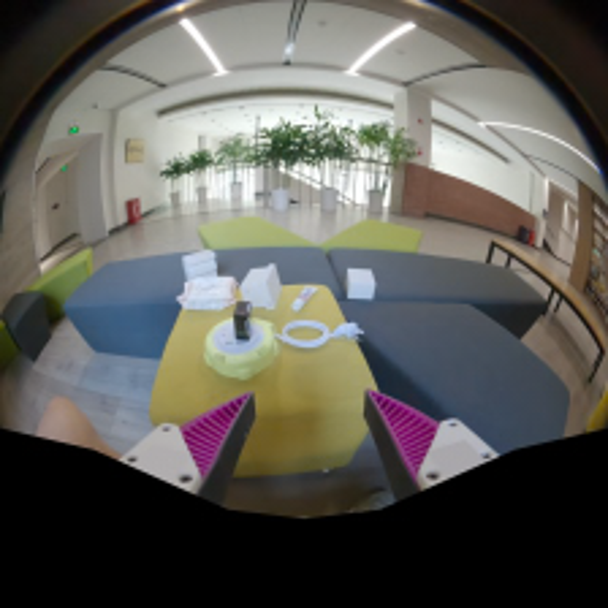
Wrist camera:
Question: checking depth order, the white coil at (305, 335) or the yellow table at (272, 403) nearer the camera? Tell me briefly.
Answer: The yellow table.

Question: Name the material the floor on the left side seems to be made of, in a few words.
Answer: Wood or wood-look planks

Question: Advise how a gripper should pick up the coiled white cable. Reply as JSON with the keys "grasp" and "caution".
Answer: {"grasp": "Pinch the bundled strands together on one side of the loop and lift slowly", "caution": "Avoid pulling on a single strand or a loose end, which could undo the coil"}

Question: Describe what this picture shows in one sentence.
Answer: A two-fingered gripper with magenta ribbed pads reaches toward a yellow seat or table holding a coiled white cable, a round pale yellow item and other small things, in a bright lobby with dark grey seating and potted plants.

